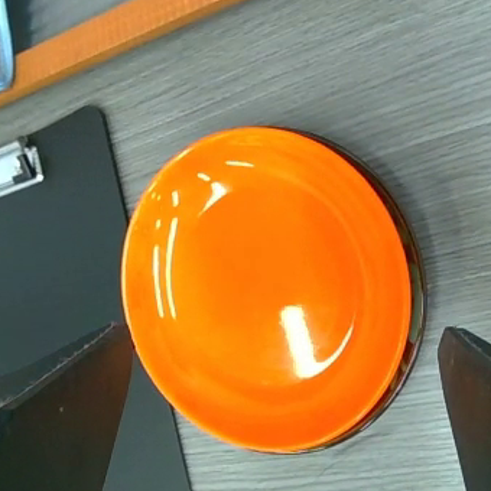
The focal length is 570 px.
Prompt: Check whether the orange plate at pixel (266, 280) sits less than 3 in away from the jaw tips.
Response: no

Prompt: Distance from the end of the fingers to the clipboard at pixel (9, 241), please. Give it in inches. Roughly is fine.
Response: 11 in, roughly.

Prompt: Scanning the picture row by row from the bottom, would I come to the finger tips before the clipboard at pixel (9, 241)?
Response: Yes.

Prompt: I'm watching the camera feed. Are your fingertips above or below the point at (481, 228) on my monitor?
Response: The fingertips appear below the point at (481, 228) in the picture.

